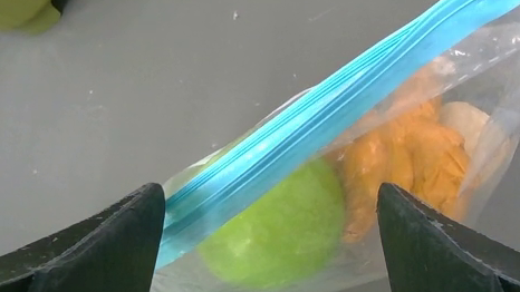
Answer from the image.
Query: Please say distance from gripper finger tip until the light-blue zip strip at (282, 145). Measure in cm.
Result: 1.8 cm
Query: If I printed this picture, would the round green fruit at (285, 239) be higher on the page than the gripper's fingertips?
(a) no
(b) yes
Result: (a) no
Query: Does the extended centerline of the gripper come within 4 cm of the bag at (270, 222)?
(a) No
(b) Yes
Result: (a) No
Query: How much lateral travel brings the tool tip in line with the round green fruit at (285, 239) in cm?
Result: right by 0.6 cm
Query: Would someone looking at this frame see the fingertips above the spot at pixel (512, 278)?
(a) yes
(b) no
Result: (a) yes
